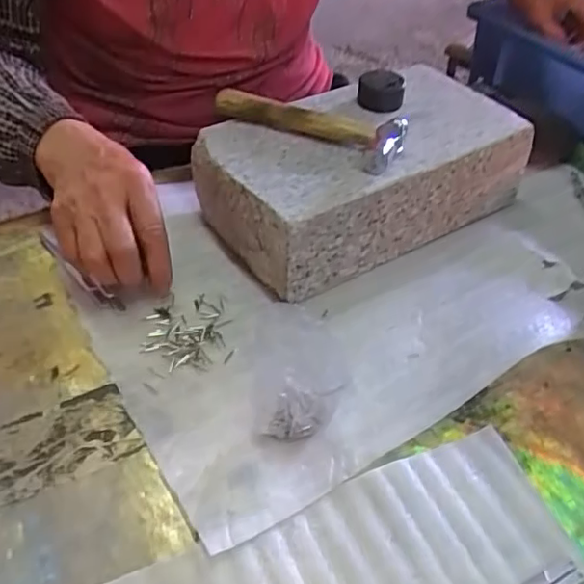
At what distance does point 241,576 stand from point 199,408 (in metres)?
0.11

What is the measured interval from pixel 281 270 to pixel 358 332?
7.0 centimetres

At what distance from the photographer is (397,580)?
316mm

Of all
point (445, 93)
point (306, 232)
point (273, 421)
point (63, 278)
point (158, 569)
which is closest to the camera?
point (158, 569)

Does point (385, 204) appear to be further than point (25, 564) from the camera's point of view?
Yes

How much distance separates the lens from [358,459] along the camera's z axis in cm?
36.2

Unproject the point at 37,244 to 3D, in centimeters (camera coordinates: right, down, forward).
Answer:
(-20.8, -3.9, 50.2)

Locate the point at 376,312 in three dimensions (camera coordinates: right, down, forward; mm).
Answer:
(62, 15, 451)

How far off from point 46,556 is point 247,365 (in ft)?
0.52

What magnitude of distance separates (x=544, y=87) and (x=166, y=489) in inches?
21.14

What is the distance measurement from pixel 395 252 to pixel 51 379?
27.2cm

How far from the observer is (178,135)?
69.0 cm

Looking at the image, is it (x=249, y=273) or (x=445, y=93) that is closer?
(x=249, y=273)

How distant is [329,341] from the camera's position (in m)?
0.43

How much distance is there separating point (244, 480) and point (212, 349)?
0.10 metres

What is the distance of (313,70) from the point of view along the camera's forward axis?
2.563 ft

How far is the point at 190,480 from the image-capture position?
0.35 meters

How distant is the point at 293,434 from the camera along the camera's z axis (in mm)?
371

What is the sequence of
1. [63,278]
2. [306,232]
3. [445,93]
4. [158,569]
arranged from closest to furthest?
[158,569] → [306,232] → [63,278] → [445,93]

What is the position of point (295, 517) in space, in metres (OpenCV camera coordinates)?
(0.002, 0.124, 0.338)

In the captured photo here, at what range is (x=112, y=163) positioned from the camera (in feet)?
1.43

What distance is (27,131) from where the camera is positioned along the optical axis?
1.584ft

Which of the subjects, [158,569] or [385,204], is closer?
[158,569]
